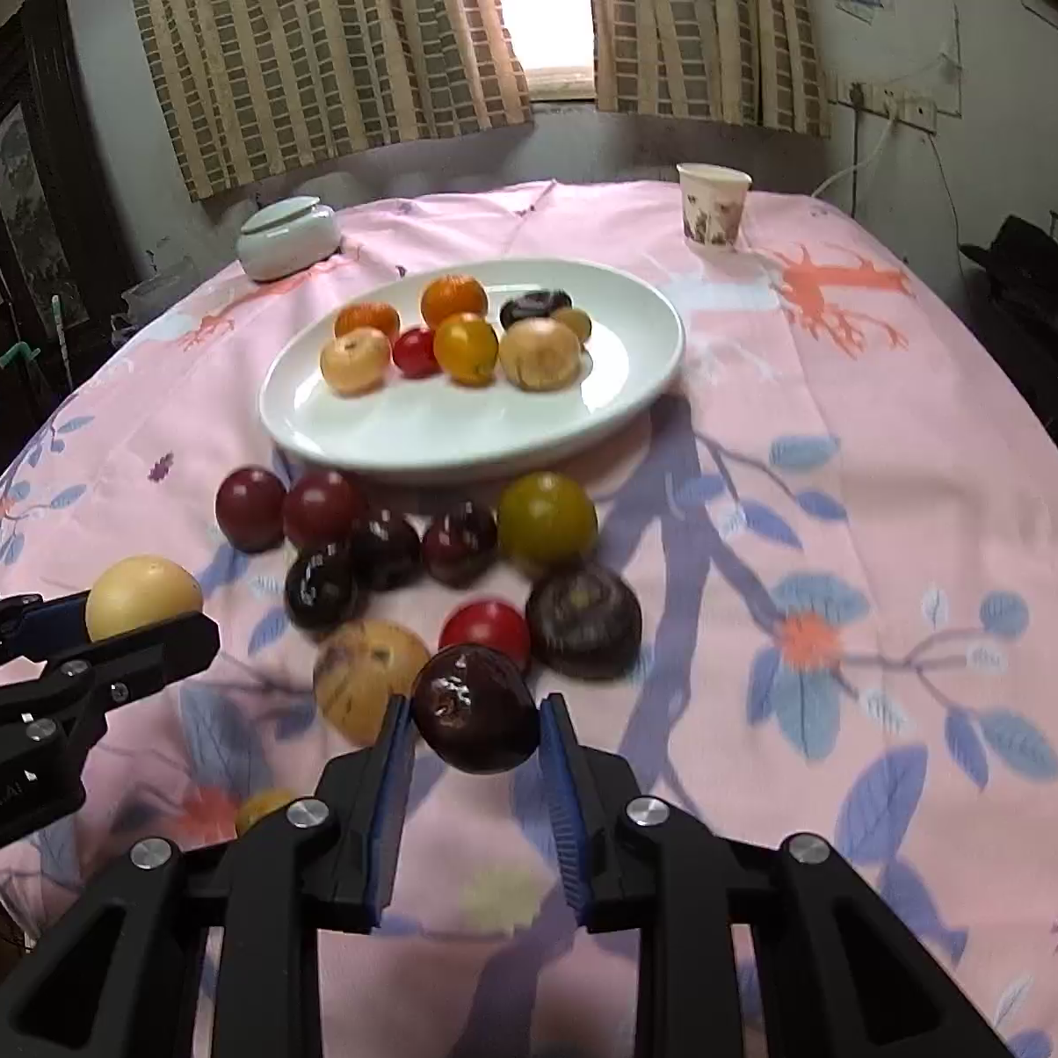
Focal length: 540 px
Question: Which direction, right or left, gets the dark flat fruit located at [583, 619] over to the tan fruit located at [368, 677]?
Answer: left

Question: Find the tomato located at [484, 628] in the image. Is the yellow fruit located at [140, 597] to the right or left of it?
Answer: left

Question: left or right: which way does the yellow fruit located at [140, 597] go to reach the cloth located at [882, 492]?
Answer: right

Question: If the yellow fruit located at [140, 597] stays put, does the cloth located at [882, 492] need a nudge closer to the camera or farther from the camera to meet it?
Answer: closer

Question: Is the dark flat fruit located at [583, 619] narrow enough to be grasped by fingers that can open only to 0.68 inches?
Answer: no

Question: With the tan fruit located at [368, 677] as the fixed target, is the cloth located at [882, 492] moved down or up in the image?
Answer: down

